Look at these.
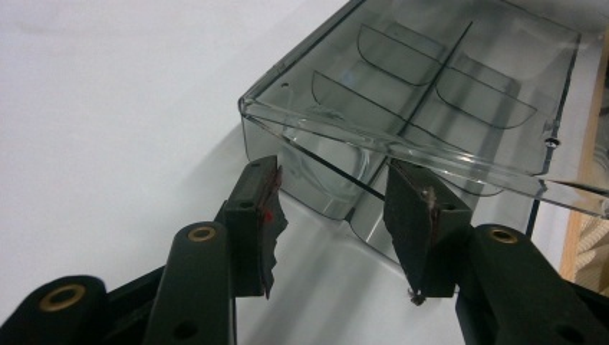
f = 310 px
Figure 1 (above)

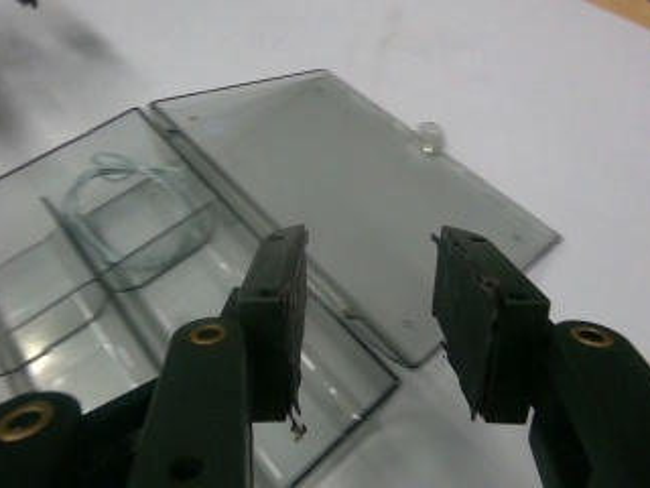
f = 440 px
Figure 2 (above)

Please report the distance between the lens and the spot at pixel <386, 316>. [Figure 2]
About 20.5 centimetres

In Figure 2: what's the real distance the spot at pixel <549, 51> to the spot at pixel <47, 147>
About 33.7 centimetres

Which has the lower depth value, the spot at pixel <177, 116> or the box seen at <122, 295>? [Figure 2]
The box seen at <122, 295>

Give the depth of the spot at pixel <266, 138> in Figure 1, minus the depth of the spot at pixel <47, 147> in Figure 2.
-13.5 centimetres

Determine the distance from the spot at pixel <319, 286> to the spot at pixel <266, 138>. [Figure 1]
About 7.1 centimetres

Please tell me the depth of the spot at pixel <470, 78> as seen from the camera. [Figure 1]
About 22.2 centimetres

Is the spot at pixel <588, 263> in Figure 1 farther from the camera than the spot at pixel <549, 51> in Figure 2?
Nope

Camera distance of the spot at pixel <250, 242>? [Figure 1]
About 7.6 centimetres

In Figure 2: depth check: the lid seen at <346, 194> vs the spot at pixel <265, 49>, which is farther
The spot at pixel <265, 49>

